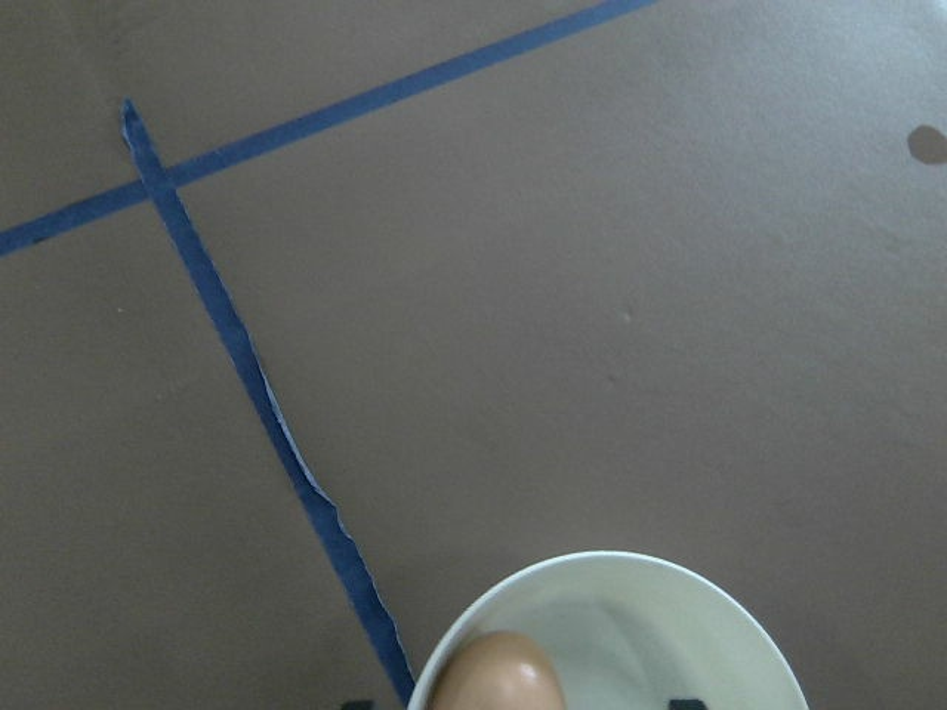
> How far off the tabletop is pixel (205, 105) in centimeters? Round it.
0 centimetres
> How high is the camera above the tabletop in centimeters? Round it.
25 centimetres
